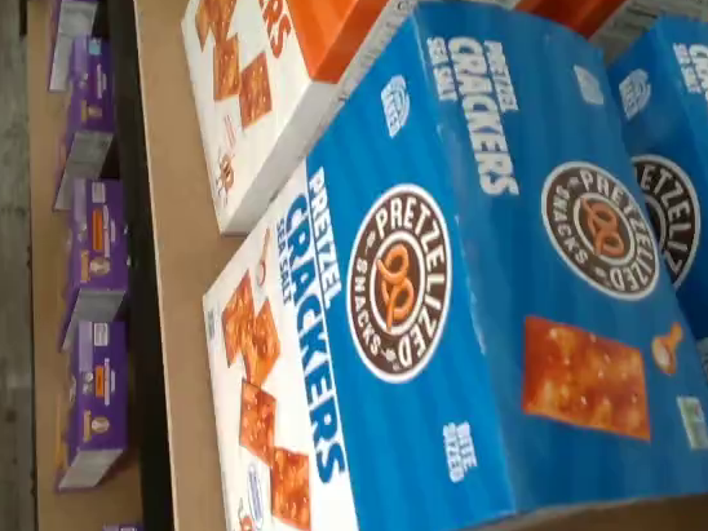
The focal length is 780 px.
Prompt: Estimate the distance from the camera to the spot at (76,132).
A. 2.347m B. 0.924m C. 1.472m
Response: B.

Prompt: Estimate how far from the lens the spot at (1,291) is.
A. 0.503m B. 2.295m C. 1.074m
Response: C.

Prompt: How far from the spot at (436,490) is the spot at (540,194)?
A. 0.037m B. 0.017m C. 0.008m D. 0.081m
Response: D.

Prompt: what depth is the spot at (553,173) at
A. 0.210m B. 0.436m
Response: A.

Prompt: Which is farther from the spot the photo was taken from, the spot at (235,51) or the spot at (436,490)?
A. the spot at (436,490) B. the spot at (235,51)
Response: B.

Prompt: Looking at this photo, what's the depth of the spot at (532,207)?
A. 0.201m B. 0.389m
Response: A.

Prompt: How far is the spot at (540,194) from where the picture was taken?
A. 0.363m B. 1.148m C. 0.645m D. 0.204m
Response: D.

